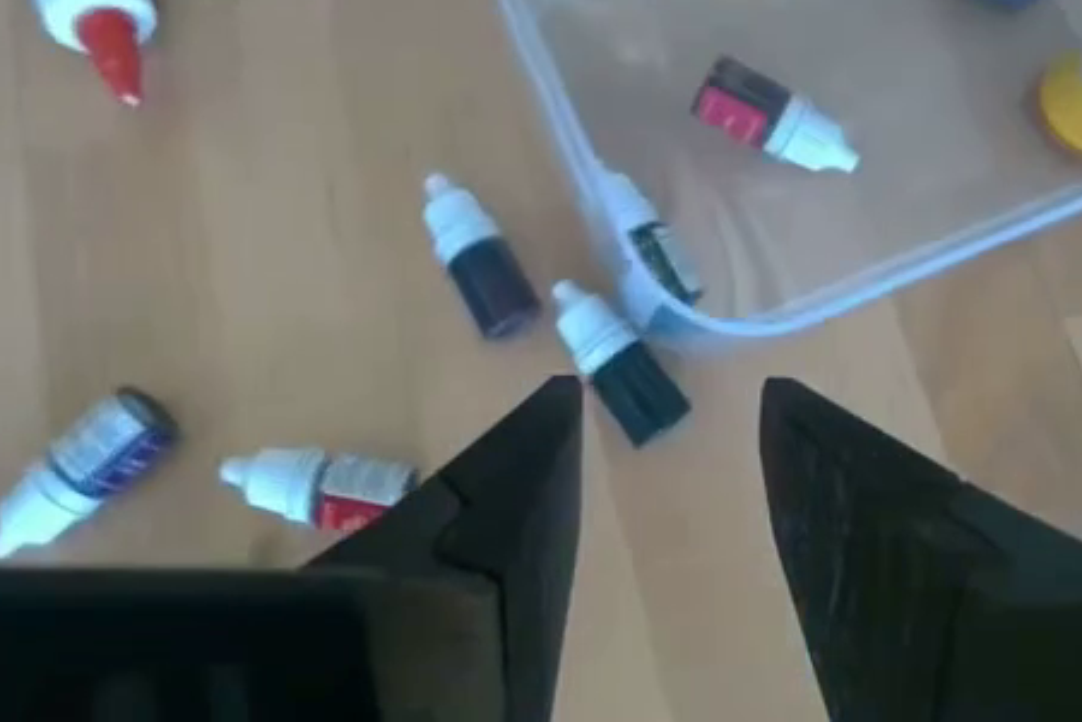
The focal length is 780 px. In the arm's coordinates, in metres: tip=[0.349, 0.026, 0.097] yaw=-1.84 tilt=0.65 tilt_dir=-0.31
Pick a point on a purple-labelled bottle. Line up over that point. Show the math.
Purple-labelled bottle: at (109, 448)
Going straight down, the gripper lands at: (617, 471)
Gap right in the picture ≈ -0.125 m
Gap up in the picture ≈ 0.002 m
Picture right, in the arm's axes = (cos(yaw), sin(yaw)) = (cos(-1.84), sin(-1.84)) = (-0.266, -0.964)
Picture up, in the arm's axes = (-sin(yaw), cos(yaw)) = (0.964, -0.266)
Move = gap right * picture right + gap up * picture up = -0.125 * (-0.266, -0.964) + 0.002 * (0.964, -0.266) = (0.035, 0.120) m
Goal = tip + move = (0.349, 0.026) + (0.035, 0.120) = (0.384, 0.146) m
Length of the move = sqrt(0.035^2 + 0.120^2) = 0.125 m
Already lined up (within 0.02 m)? 0.125 >= 0.02, so no
